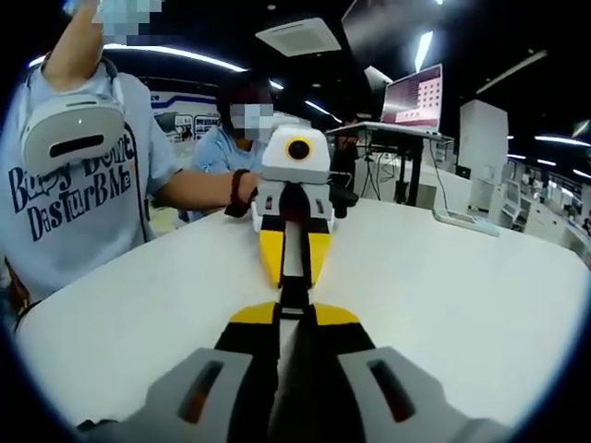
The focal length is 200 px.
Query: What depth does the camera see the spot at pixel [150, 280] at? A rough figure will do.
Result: The depth is 14 centimeters.
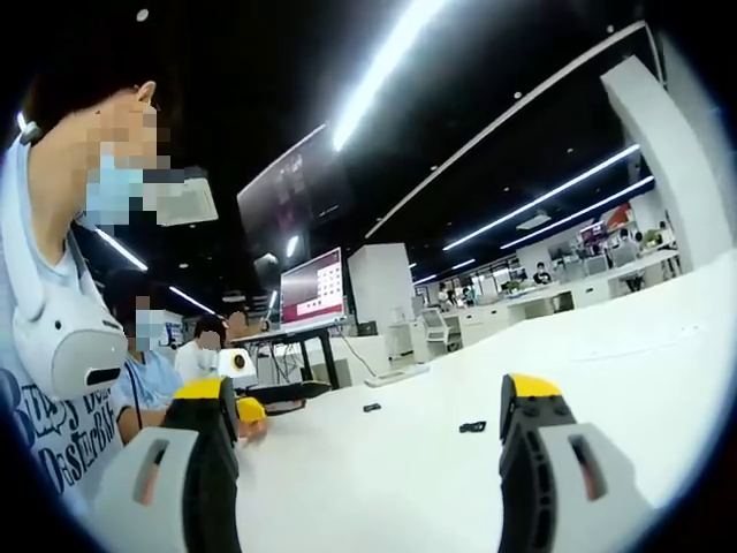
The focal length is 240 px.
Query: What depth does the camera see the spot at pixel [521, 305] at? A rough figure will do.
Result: The depth is 241 centimeters.
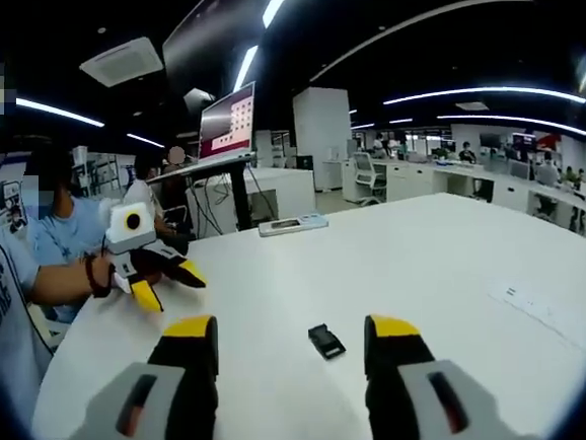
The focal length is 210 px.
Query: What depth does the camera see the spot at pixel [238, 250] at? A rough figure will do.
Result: The depth is 40 centimeters.
